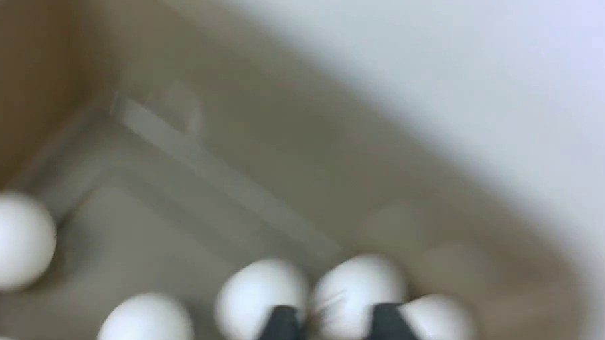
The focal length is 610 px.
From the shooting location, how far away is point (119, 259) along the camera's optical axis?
27.3cm

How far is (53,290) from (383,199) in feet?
0.497

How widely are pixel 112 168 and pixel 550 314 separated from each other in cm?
20.9

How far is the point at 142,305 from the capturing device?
0.242 m

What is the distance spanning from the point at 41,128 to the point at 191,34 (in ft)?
0.271

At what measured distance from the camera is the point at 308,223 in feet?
0.966

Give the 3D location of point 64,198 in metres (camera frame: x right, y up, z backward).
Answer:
(-0.108, -0.013, -0.278)

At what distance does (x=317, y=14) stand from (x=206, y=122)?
8.1 centimetres

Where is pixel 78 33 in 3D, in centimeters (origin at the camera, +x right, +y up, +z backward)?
(-10.1, 6.1, -28.1)

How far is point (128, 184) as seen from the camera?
0.934 ft

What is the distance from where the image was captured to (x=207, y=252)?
0.921 ft

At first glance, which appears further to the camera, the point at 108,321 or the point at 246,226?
the point at 246,226

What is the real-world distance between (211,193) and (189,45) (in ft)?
0.226

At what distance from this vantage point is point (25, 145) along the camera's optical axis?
28.0 centimetres

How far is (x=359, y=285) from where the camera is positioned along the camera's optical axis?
26.0cm

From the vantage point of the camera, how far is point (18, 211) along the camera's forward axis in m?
0.243

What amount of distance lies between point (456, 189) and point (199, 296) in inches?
4.85

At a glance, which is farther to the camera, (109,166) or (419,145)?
(109,166)

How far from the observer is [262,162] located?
11.68 inches

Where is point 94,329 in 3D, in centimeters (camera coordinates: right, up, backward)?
(-8.9, -6.9, -26.2)
